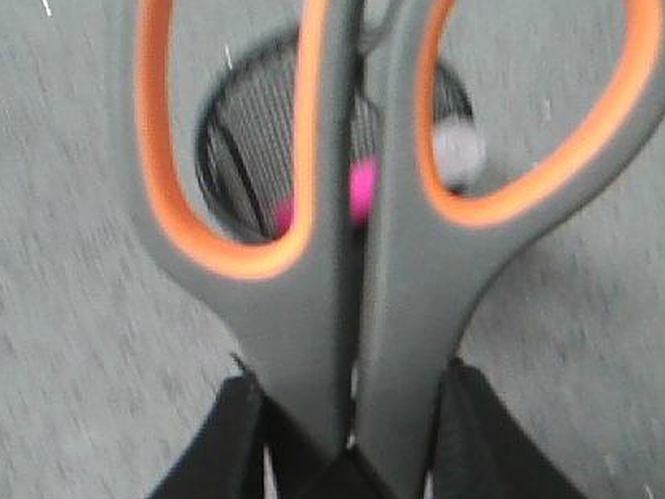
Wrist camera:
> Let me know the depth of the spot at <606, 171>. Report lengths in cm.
Somewhere near 10.9 cm.
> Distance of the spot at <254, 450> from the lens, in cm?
9.4 cm or so.
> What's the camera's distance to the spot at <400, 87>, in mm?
Around 102 mm.
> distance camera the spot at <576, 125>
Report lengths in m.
Somewhere near 0.353 m.
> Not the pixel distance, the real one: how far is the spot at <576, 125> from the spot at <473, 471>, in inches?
Around 11.6 in, point to point.
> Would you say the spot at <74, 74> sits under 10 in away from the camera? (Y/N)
N
